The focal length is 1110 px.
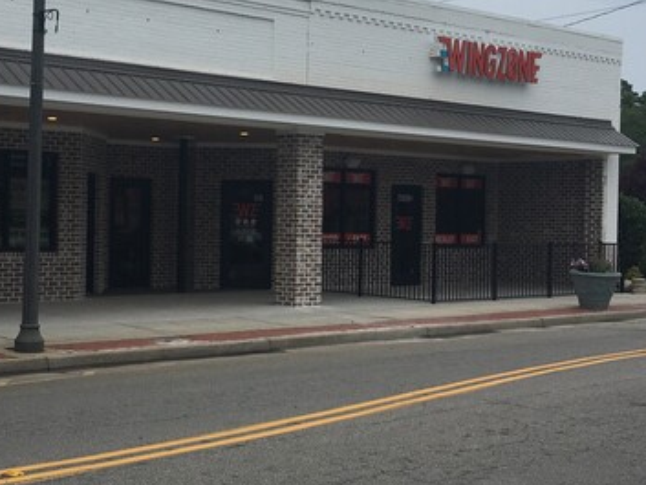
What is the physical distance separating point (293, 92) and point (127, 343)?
669 cm

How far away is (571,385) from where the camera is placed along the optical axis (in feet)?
37.2

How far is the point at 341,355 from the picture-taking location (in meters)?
14.0

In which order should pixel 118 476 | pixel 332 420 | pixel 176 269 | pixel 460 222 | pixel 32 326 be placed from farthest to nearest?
pixel 460 222, pixel 176 269, pixel 32 326, pixel 332 420, pixel 118 476

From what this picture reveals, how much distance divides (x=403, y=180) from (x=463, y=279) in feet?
8.59

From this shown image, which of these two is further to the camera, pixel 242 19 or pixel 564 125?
pixel 564 125

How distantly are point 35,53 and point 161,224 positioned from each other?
30.0 ft

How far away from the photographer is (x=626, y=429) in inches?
362

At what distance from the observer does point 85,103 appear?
594 inches

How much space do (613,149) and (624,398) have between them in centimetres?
1465

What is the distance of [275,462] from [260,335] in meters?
7.40

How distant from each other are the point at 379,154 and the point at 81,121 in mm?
8121

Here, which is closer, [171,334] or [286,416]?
[286,416]

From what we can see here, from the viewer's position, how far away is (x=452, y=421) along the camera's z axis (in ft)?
30.5

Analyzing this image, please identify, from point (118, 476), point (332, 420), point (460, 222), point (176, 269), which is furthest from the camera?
point (460, 222)

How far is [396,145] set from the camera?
23.1 metres

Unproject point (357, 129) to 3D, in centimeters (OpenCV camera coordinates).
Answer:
(58, -194, 1899)

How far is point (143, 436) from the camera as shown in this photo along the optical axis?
851cm

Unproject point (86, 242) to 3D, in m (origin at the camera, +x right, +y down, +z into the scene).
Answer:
(-4.32, 0.00, 20.15)

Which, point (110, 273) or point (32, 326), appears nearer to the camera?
point (32, 326)

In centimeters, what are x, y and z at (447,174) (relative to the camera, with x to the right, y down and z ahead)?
(288, -158, 2608)

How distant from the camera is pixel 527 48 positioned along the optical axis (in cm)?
2380

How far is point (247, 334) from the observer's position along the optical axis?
1521cm
